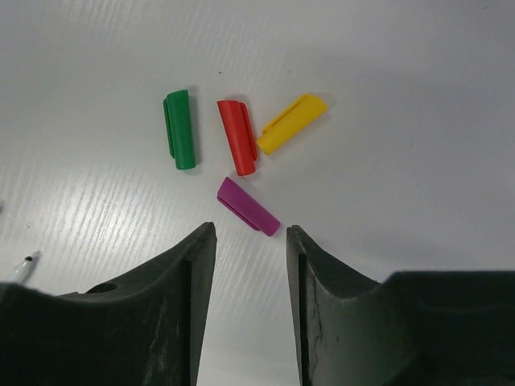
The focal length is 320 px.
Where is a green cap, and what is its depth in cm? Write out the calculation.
Location: (178, 118)
Edge pixels: (175, 91), (183, 169)
Apparent size = sqrt((183 - 175)^2 + (169 - 91)^2) = 78 px
Physical size ≈ 4.0 cm
Depth = focal length * physical size / apparent size = 320 * 4.0 / 78 = 16.4 cm
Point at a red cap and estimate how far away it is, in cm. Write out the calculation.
Location: (233, 110)
Edge pixels: (230, 101), (250, 173)
Apparent size = sqrt((250 - 230)^2 + (173 - 101)^2) = 75 px
Physical size ≈ 4.0 cm
Depth = focal length * physical size / apparent size = 320 * 4.0 / 75 = 17.1 cm
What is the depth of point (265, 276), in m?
0.195
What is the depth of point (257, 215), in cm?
17.8
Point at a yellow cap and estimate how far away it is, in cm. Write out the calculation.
Location: (308, 108)
Edge pixels: (258, 146), (320, 98)
Apparent size = sqrt((320 - 258)^2 + (146 - 98)^2) = 78 px
Physical size ≈ 4.1 cm
Depth = focal length * physical size / apparent size = 320 * 4.1 / 78 = 16.8 cm
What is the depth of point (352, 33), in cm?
16.8
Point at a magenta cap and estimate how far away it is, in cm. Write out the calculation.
Location: (231, 195)
Edge pixels: (220, 186), (275, 232)
Apparent size = sqrt((275 - 220)^2 + (232 - 186)^2) = 72 px
Physical size ≈ 4.1 cm
Depth = focal length * physical size / apparent size = 320 * 4.1 / 72 = 18.2 cm
